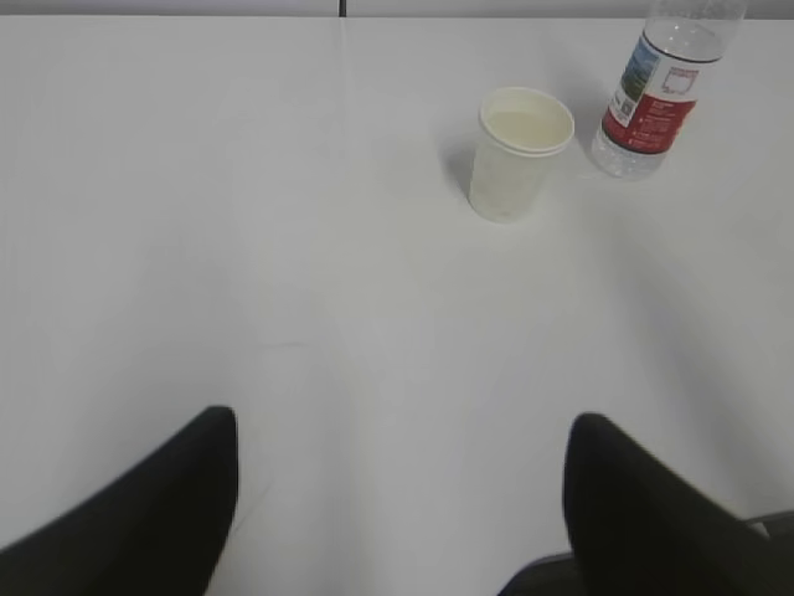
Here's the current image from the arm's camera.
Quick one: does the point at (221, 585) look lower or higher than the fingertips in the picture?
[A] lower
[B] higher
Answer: A
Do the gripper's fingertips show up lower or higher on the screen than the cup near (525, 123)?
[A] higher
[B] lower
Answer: B
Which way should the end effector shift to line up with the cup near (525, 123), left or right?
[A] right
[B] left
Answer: A
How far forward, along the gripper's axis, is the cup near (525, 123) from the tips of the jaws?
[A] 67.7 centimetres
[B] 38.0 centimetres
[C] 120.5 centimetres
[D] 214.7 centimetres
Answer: B
